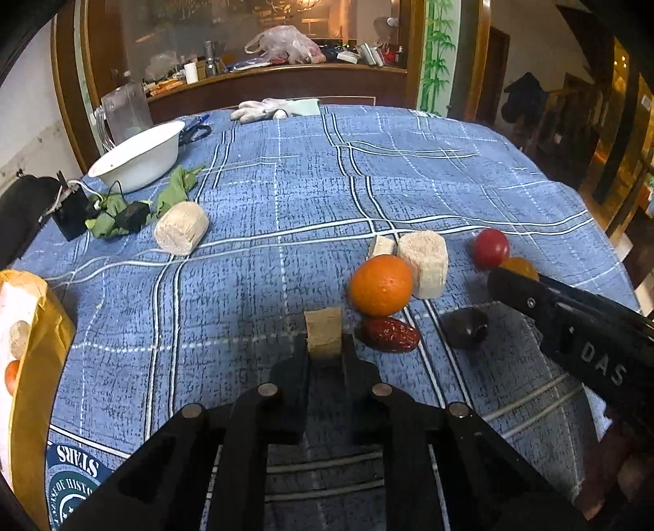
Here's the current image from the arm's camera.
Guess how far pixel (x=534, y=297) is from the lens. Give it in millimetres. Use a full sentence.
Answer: Pixel (x=534, y=297) is at a depth of 85 millimetres.
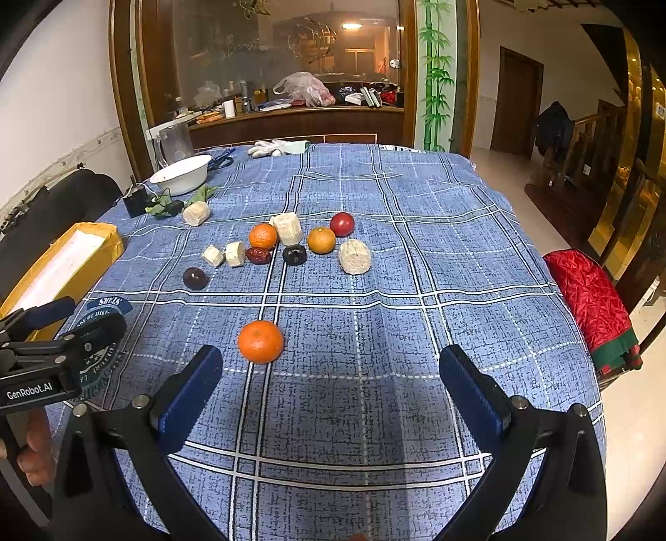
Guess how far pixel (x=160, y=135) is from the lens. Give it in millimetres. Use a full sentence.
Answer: Pixel (x=160, y=135) is at a depth of 452 millimetres.
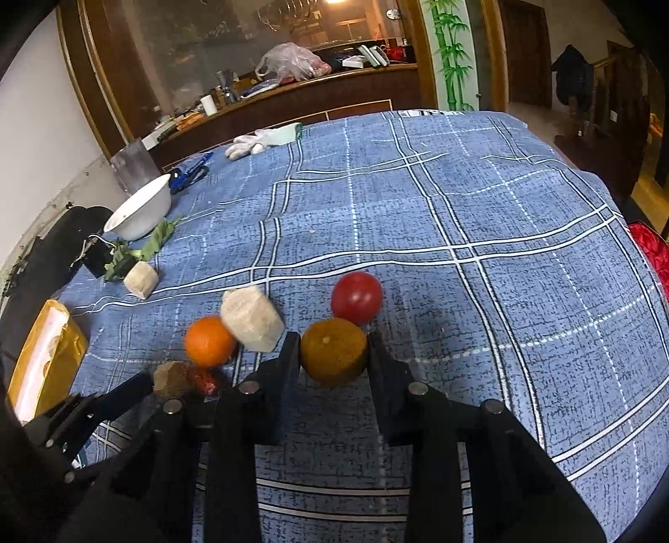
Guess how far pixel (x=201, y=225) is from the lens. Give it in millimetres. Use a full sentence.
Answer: Pixel (x=201, y=225) is at a depth of 270 millimetres.
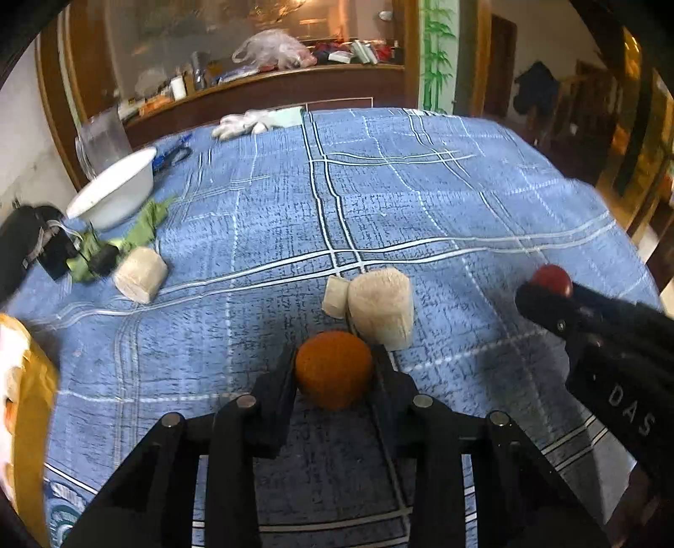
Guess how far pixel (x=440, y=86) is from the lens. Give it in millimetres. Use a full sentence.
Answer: Pixel (x=440, y=86) is at a depth of 651 millimetres.
